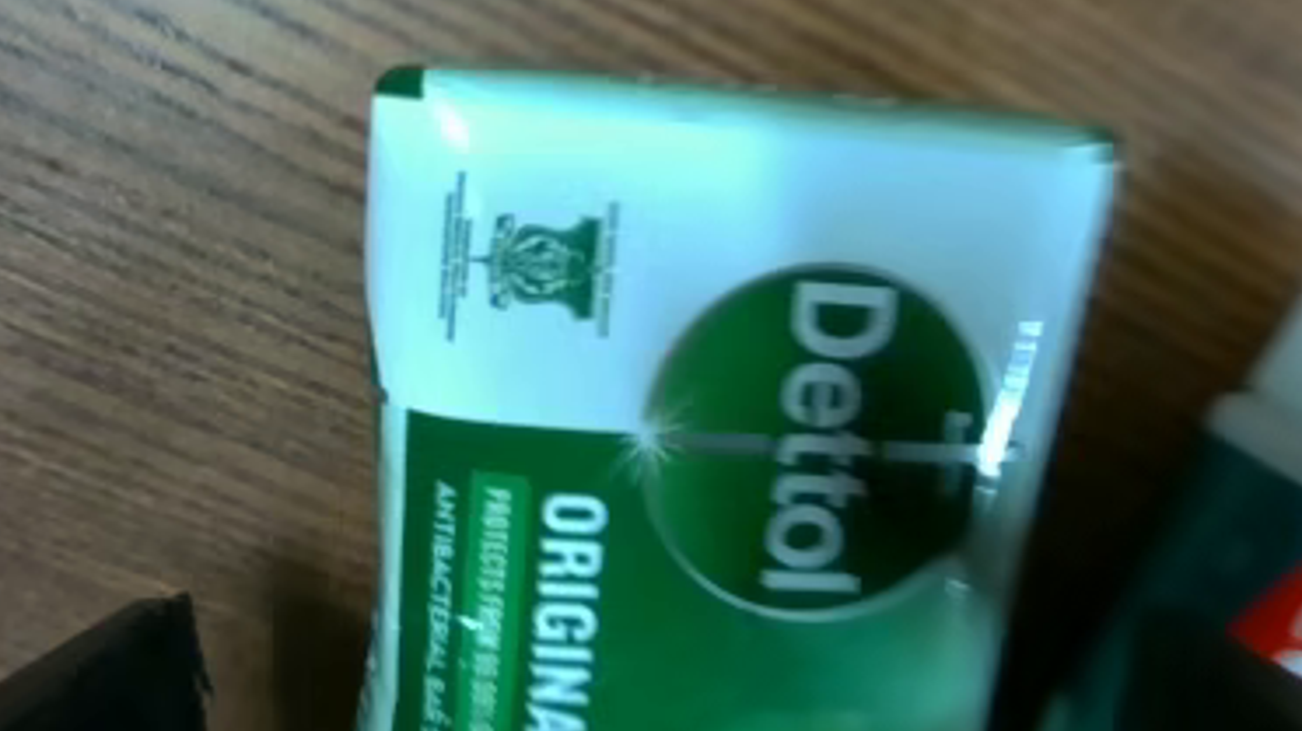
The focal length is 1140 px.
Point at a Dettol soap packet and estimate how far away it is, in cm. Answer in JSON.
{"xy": [729, 292], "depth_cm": 8.6}
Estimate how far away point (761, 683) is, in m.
0.091
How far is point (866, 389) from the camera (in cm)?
8.7
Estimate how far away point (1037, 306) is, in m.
0.088
